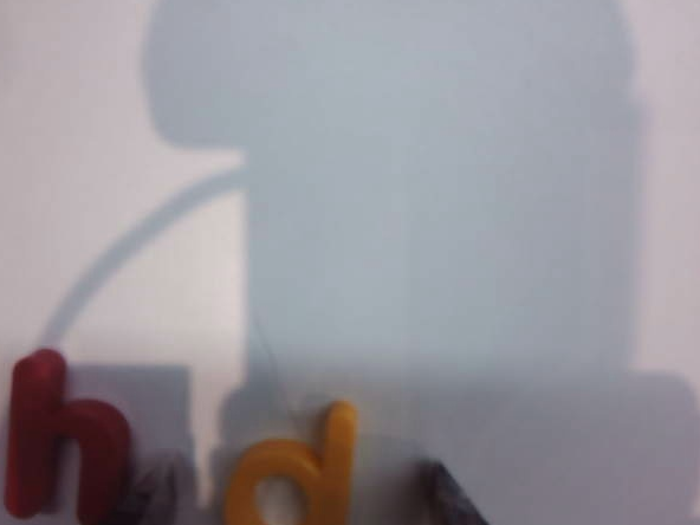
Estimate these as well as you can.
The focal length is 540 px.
- How far is pixel 435,91 from where the picture was taken (millimetres)?
- 92 millimetres
- How far away does pixel 454,370 sit from the point where this was shot (millimetres)?
- 100 millimetres
- Pixel 186,503 is less than 43 millimetres from camera, true? Yes or no?
- no
- Depth reading at pixel 600,176 (millimetres)?
- 94 millimetres
- Depth of pixel 128,280 from the viewer (millimetres)?
- 99 millimetres
- i need the depth for pixel 352,161
Measure in millimetres.
- 95 millimetres
- How far apart are pixel 435,91 and pixel 186,503 in real space, point to point (millimetres)?
- 90 millimetres
